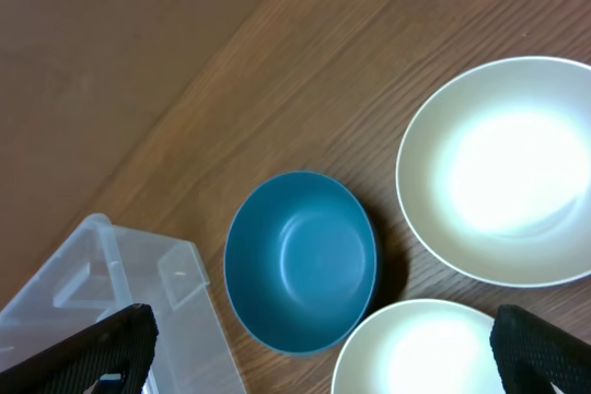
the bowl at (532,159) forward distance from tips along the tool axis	8 inches
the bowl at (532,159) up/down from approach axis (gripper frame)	down 1 inch
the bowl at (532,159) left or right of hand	right
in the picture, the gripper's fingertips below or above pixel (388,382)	above
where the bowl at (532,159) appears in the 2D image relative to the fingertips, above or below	above
